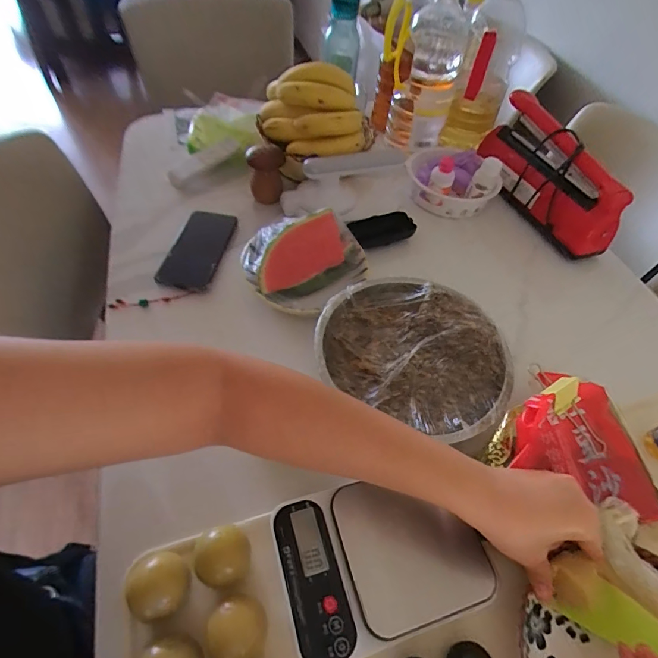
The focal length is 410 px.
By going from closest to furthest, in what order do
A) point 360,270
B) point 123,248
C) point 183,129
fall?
point 360,270 → point 123,248 → point 183,129

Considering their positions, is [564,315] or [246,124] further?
[246,124]

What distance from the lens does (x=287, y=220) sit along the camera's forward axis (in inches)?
23.14

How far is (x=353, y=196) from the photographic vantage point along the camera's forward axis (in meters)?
0.65

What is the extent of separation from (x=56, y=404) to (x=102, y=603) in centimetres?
25.4

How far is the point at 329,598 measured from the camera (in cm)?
34.5

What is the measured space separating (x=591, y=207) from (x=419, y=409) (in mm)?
426

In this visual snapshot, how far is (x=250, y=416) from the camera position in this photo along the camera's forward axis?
0.31 meters

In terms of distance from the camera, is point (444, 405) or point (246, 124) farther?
point (246, 124)

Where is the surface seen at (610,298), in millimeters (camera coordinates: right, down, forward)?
(444, -47, 643)

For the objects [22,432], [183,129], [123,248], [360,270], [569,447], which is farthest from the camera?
[183,129]

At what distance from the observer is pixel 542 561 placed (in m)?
0.32

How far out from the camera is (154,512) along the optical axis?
428mm

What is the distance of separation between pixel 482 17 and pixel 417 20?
13.2cm

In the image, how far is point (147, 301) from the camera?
0.56 meters

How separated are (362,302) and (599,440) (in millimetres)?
284

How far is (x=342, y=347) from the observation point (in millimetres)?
479

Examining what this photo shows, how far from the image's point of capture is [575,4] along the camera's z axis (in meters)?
1.10

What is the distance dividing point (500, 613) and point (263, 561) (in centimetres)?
20.9

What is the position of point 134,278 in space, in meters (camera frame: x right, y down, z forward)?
(-0.275, -0.072, 0.576)

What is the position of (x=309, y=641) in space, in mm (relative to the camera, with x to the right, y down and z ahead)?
(-16, 248, 323)
